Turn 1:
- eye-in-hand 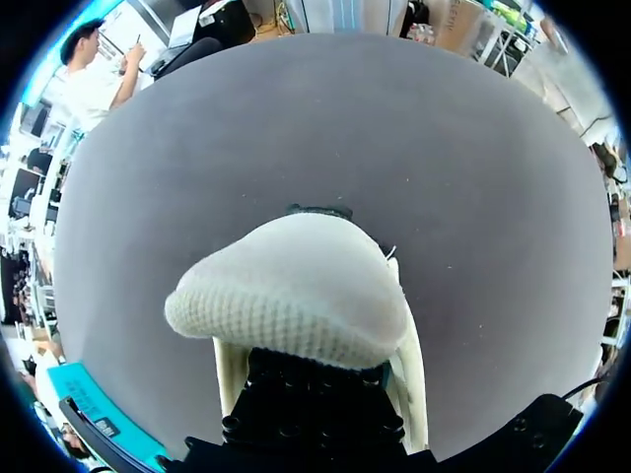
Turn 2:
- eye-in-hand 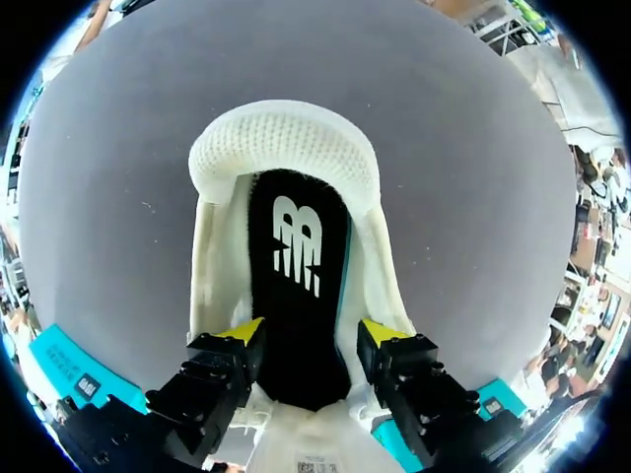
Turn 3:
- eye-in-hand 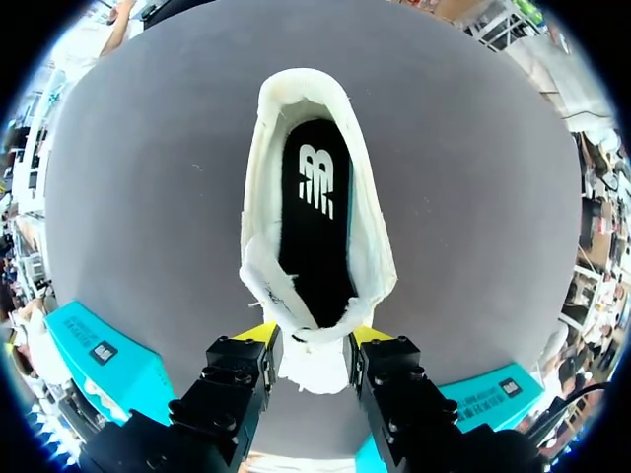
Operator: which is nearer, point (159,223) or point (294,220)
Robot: point (294,220)
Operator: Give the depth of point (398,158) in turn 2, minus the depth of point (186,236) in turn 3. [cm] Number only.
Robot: -5.9
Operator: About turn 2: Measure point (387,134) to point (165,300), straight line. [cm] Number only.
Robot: 25.2
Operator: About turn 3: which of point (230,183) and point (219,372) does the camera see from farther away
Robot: point (230,183)
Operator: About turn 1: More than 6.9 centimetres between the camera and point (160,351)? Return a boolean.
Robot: True
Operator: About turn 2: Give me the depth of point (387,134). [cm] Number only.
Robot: 14.8
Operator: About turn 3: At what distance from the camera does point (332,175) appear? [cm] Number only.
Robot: 15.5
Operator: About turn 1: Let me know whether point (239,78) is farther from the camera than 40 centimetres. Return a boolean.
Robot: False
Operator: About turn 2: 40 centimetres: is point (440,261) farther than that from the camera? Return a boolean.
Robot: False
